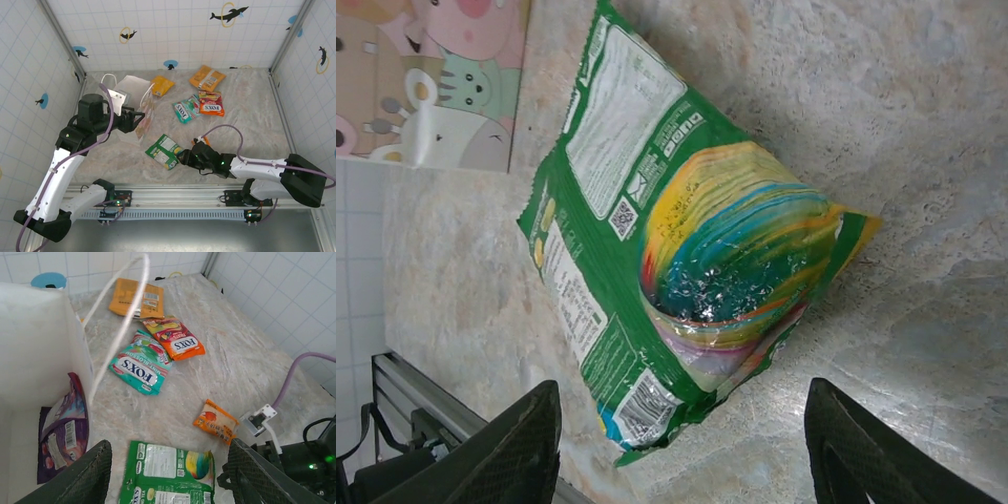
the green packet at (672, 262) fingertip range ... 4 centimeters
